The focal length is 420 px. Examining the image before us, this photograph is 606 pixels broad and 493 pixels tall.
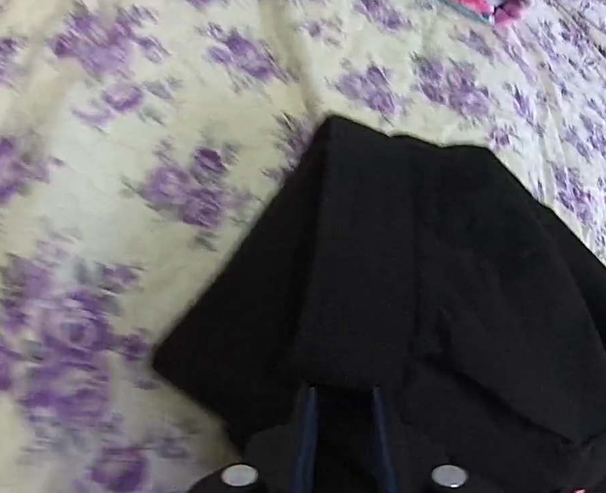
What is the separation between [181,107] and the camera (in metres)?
0.20

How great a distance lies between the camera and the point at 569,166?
13.20 inches

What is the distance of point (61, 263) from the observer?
14.3 centimetres

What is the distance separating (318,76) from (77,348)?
0.655 feet

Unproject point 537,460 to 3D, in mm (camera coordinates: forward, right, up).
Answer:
(145, 103, -93)

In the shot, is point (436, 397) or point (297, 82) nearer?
point (436, 397)

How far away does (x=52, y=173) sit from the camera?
0.517 feet

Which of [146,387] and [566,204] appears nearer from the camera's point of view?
[146,387]

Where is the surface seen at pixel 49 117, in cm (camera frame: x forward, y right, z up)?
(16.7, -12.3, 6.5)

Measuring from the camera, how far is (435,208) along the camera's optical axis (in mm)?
164

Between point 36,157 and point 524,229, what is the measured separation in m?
0.23

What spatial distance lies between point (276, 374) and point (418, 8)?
35.0cm

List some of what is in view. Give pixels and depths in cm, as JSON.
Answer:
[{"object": "pants", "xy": [450, 290], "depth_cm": 15.5}]

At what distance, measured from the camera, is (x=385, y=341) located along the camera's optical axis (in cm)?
13.8

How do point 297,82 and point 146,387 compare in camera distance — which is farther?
point 297,82

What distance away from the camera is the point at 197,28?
0.739 feet

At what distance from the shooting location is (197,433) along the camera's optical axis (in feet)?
0.44

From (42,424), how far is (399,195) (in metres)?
0.16
